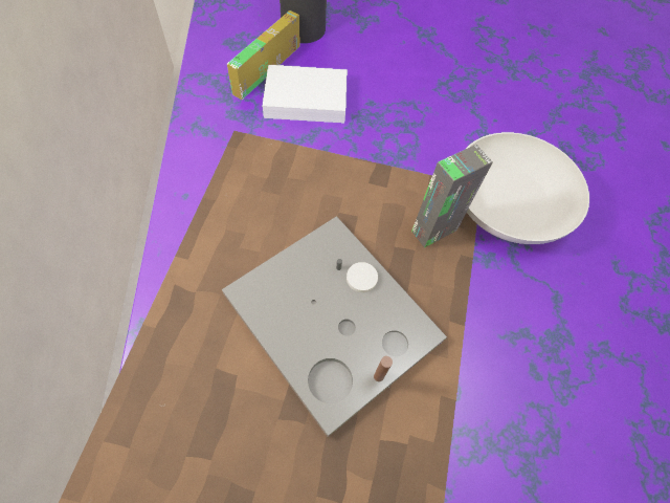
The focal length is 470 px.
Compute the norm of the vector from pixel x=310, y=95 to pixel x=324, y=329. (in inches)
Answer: around 14 inches
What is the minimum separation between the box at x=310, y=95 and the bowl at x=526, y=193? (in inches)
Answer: around 7 inches
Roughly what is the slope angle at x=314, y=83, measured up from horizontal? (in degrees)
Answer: around 0°
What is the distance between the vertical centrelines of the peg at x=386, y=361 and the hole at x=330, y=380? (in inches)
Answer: around 2 inches
